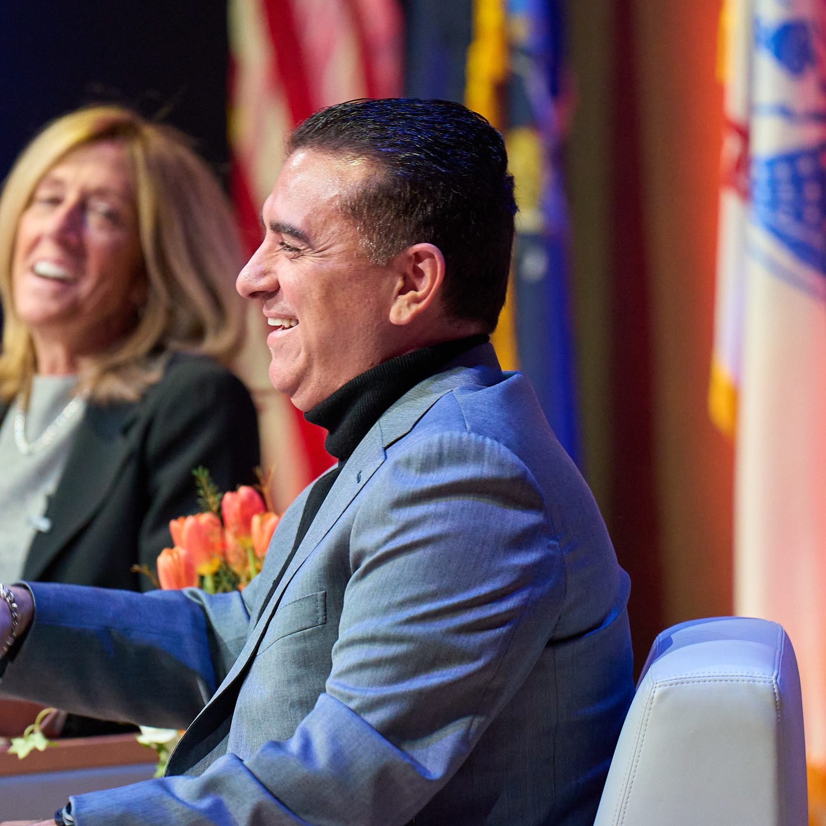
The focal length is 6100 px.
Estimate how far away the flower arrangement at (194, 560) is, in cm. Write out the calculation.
Edge pixels: (208, 470), (17, 757)
Physical span ≈ 27.5 cm
Span in pixels = √((208 - 17)² + (757 - 470)²) = 345 px
Depth = focal length × physical span / span in pixels = 6100 × 27.5 / 345 = 486.2 cm
